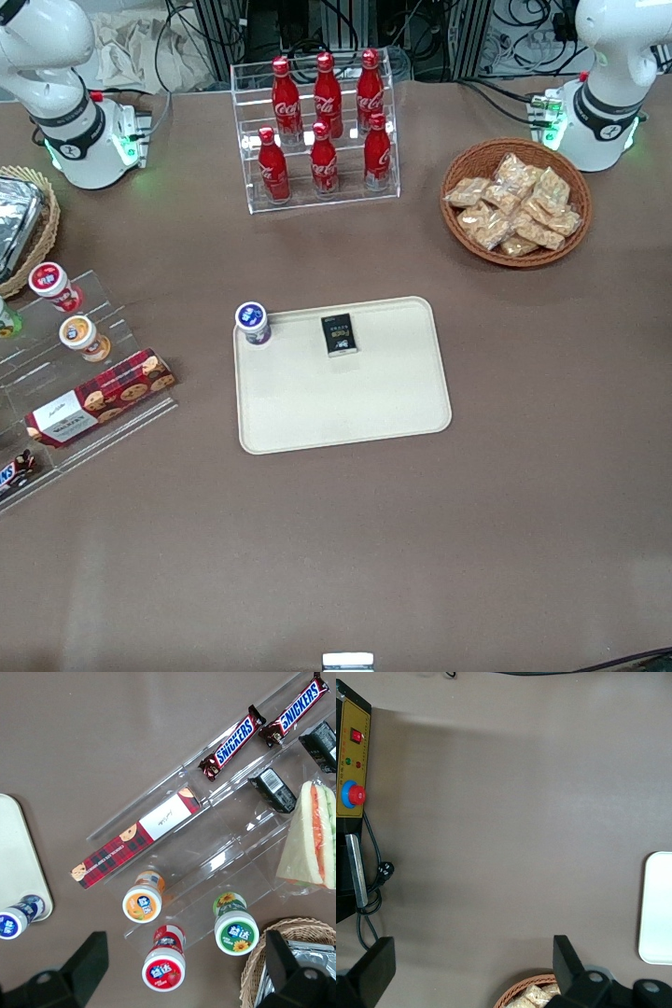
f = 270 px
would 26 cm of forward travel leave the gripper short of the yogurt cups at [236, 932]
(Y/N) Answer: N
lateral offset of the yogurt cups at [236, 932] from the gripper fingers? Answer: Best guess: 4.7 cm to the right.
